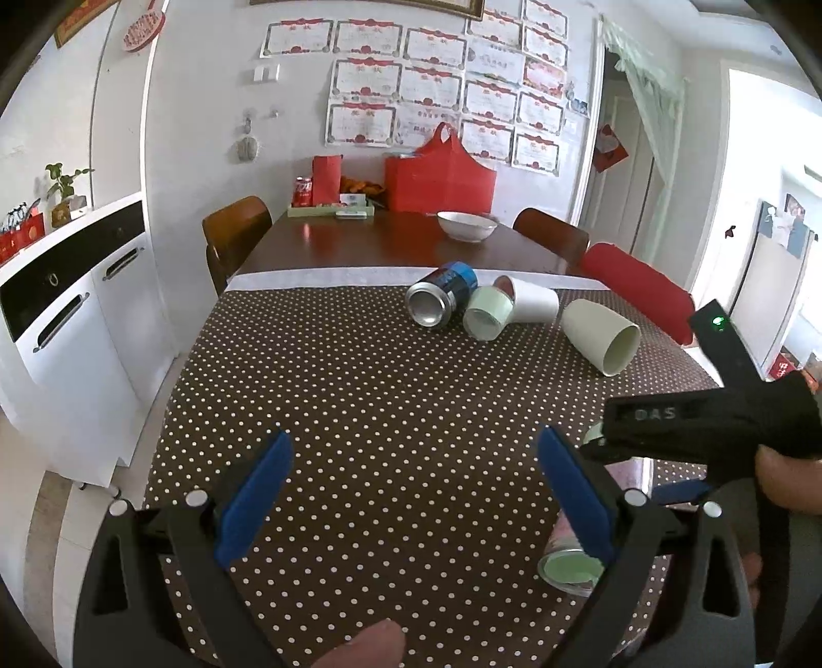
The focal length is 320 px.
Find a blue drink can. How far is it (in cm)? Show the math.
Position in the image: (441, 295)
Endpoints: (429, 273), (455, 313)
Apparent span = √((455 - 429)² + (313 - 273)²) = 48 px
Physical span ≈ 6.3 cm
Depth = focal length · physical span / apparent span = 320 · 6.3 / 48 = 42.0 cm
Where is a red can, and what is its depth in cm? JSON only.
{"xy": [303, 186], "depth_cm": 98.6}
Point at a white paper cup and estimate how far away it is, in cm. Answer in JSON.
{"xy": [606, 337], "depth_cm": 34.6}
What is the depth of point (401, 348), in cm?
37.8
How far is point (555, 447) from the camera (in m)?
0.099
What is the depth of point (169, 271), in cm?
113.7
